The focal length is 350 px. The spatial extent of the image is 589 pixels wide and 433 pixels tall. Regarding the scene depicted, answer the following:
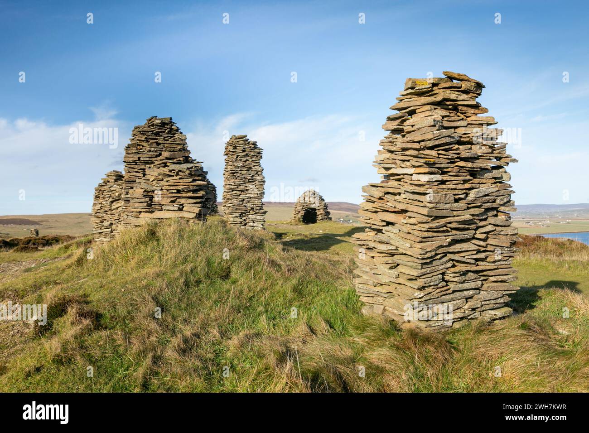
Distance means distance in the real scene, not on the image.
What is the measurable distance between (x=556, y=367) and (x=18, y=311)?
1030cm

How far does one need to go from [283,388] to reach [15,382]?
4276mm

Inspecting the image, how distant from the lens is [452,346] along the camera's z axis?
5492 mm

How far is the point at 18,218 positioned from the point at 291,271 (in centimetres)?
9072

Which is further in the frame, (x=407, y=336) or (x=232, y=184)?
(x=232, y=184)

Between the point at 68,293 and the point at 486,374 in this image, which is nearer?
the point at 486,374

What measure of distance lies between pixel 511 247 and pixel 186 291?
22.7 ft

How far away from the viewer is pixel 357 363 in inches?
203

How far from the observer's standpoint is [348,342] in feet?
19.0

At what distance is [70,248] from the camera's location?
842 inches

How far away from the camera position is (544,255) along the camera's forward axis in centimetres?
1786

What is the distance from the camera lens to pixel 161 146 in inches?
662

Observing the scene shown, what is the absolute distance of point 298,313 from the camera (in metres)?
7.35

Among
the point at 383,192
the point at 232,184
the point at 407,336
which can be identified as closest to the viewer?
the point at 407,336

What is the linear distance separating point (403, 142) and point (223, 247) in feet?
18.4

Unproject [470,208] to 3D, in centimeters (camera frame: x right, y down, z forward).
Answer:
(330, -16, 648)

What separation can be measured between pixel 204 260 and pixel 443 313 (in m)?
5.75

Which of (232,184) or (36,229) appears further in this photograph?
(36,229)

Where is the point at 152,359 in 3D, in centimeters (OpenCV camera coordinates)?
(-228, 231, 556)

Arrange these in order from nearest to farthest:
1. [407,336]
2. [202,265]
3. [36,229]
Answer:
[407,336]
[202,265]
[36,229]

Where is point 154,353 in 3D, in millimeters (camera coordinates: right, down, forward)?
(-2318, 2273, 5734)

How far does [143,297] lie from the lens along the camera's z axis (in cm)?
746

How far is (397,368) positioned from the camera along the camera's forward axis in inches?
194
